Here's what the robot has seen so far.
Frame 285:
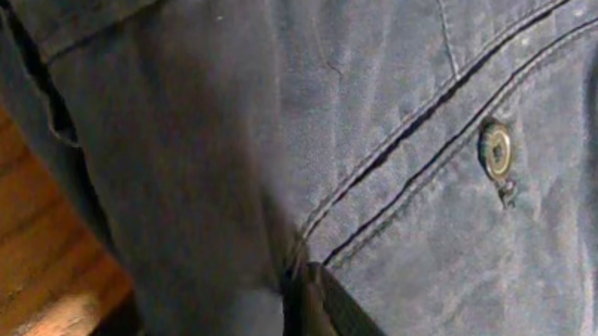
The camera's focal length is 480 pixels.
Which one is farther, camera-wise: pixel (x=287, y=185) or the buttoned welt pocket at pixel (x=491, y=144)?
the buttoned welt pocket at pixel (x=491, y=144)
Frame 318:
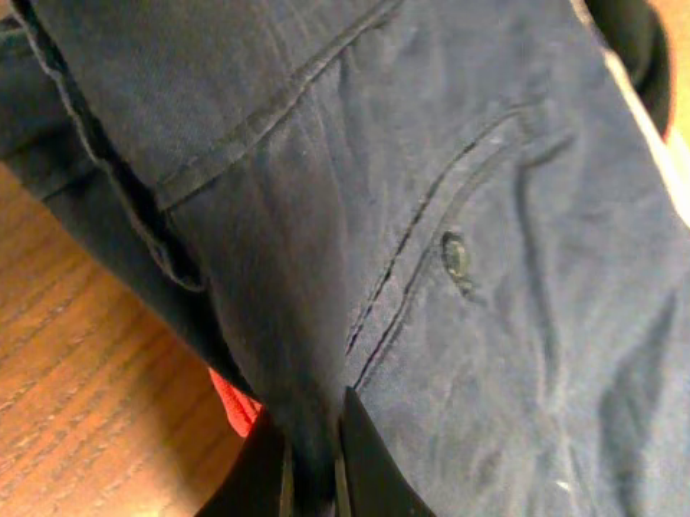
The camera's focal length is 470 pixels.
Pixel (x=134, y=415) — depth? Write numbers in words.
one hundred thirty-eight millimetres
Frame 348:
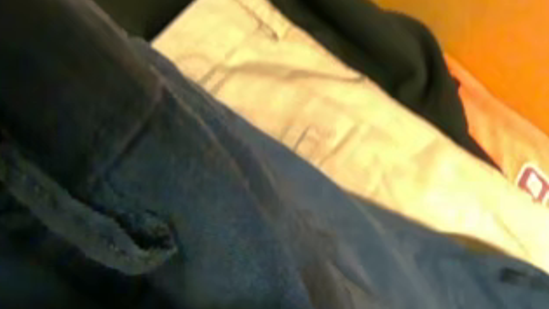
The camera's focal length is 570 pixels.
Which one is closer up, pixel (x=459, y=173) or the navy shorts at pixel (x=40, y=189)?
the navy shorts at pixel (x=40, y=189)
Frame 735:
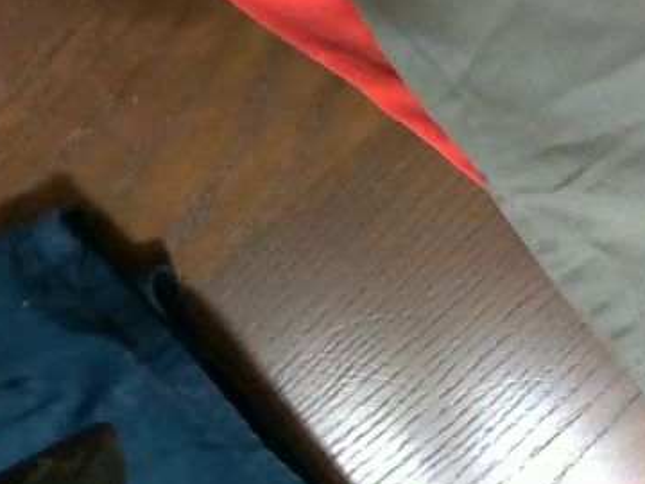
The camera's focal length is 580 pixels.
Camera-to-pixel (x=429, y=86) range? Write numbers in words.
one hundred eighty-eight millimetres
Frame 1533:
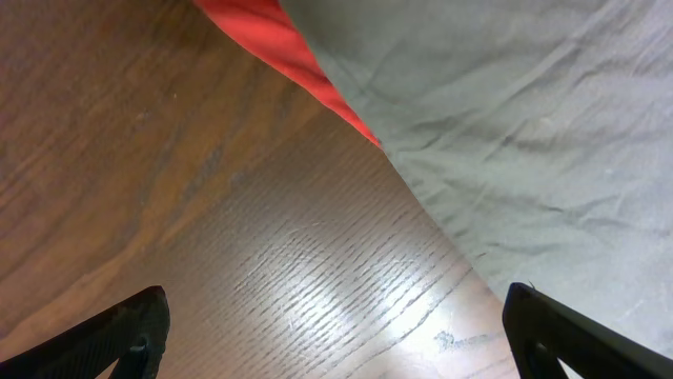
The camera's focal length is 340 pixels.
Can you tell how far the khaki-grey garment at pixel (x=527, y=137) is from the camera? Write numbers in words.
two hundred two millimetres
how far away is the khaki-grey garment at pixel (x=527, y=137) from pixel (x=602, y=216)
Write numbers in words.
seventy-nine millimetres
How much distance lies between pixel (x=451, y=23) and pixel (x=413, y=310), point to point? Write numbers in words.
one hundred eighty-five millimetres
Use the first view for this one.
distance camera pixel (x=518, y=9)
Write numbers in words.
one hundred thirty-seven millimetres
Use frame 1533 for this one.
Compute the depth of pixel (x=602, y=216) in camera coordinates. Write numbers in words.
two hundred twenty millimetres
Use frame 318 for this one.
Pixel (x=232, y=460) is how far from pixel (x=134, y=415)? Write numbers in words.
thirty-six millimetres
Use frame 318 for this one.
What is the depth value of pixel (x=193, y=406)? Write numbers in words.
one hundred forty-eight millimetres
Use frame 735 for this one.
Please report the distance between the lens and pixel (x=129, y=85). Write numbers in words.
two hundred eight millimetres
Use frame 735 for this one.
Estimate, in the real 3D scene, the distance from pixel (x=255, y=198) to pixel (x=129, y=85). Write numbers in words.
fifty-five millimetres
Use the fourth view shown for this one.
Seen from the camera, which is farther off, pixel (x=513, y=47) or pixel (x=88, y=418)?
pixel (x=88, y=418)
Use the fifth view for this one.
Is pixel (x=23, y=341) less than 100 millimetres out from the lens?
nope
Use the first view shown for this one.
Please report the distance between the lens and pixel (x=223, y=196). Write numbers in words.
ninety-one millimetres
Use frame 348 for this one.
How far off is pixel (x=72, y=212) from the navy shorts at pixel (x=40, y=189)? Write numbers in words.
six millimetres
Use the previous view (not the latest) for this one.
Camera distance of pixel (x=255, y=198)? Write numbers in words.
two hundred fourteen millimetres
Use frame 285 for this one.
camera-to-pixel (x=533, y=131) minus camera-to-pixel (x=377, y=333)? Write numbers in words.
seventy-six millimetres
